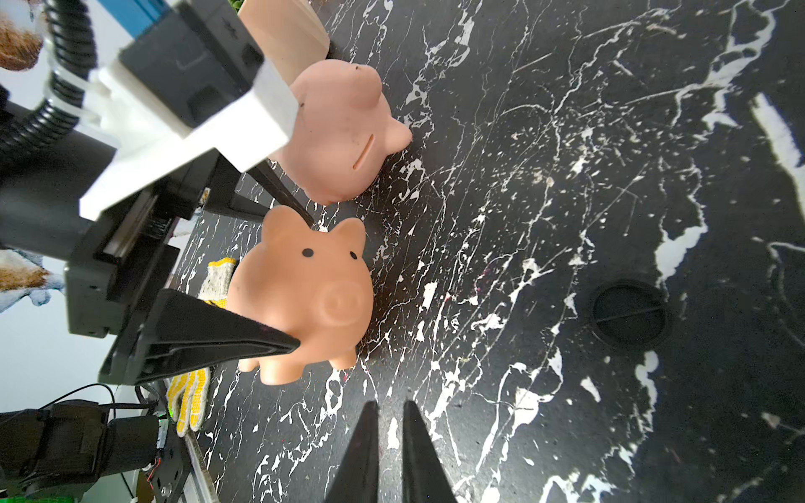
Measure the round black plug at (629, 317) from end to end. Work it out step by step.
Physical size ≈ 3.4 cm
Endpoints: (627, 347), (633, 279)
Apparent size = √((633 − 627)² + (347 − 279)²) = 68 px
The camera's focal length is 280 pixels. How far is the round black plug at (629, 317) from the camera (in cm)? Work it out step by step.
Depth = focal length × physical size ÷ apparent size = 280 × 3.4 ÷ 68 = 14.0 cm
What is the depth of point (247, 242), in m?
0.428
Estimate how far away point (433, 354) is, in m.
0.207
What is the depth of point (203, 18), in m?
0.075
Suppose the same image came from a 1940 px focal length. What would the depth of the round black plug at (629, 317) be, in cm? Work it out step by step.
Depth = focal length × physical size ÷ apparent size = 1940 × 3.4 ÷ 68 = 97.0 cm
